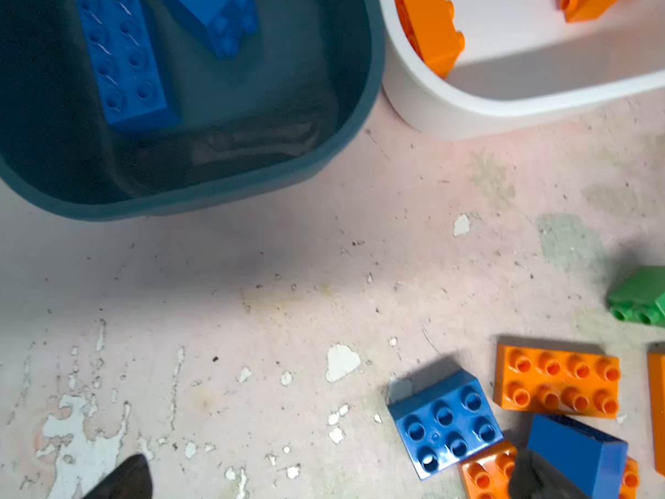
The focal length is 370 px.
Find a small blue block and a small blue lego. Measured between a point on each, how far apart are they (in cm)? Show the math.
Small blue block: pixel (443, 420), depth ≈ 19.0 cm
Small blue lego: pixel (136, 110), depth ≈ 18.7 cm
Offset across the image ≈ 21.5 cm
Depth offset = 19.0 - 18.7 = 0.3 cm
Distance = √(offset across the image² + depth offset²) = √(21.5² + 0.3²) = 21.5 cm
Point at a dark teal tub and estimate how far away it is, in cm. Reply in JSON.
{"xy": [275, 108], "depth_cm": 20.8}
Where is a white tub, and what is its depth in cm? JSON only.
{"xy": [537, 69], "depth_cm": 21.3}
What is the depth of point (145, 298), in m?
0.207
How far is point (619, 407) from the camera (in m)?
0.213
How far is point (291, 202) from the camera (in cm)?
21.1
